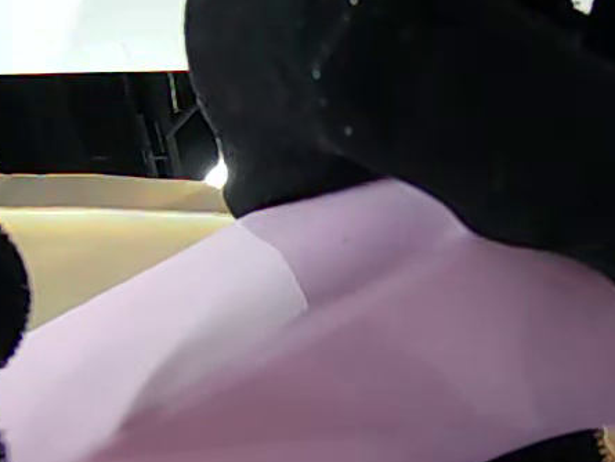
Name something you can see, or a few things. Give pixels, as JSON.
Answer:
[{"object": "pink tissue box", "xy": [346, 363]}]

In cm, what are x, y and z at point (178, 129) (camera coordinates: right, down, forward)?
(-73.2, -57.6, 464.3)

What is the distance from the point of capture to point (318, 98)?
3.83 inches

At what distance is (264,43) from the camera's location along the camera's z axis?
0.11 meters

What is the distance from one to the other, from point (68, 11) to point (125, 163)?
3110mm

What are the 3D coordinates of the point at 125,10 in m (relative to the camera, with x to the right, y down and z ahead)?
(-0.289, -0.351, 1.314)

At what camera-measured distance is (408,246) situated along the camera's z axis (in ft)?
0.35

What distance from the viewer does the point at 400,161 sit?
0.316ft

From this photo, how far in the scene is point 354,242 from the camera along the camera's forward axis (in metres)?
0.11

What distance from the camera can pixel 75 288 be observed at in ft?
3.28

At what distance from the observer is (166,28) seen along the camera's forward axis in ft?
4.34

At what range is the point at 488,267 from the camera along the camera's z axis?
0.10 m
